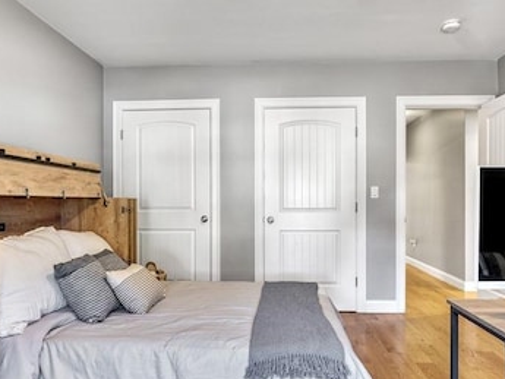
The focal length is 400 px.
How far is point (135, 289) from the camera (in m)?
2.12
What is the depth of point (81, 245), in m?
2.51
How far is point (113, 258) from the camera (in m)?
2.46
